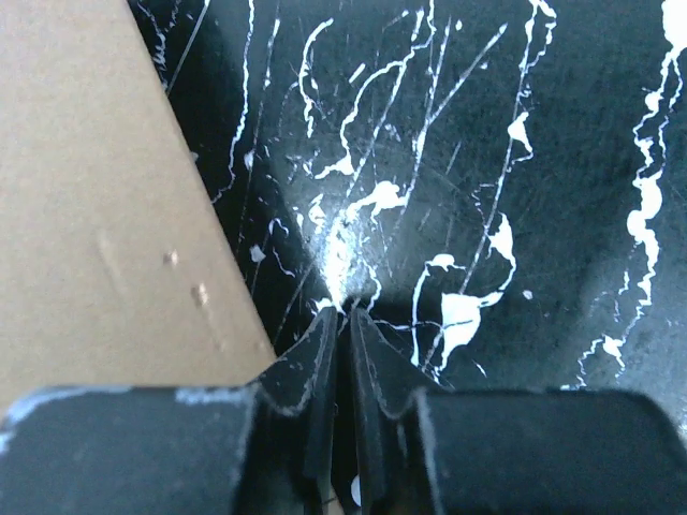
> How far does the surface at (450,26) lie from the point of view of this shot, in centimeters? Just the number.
13.2
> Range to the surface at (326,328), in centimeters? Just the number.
12.4
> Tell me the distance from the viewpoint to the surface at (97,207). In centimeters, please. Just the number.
12.0
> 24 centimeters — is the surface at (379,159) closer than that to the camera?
yep
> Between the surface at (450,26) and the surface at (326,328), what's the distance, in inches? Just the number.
4.0
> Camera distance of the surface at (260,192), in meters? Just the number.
0.162
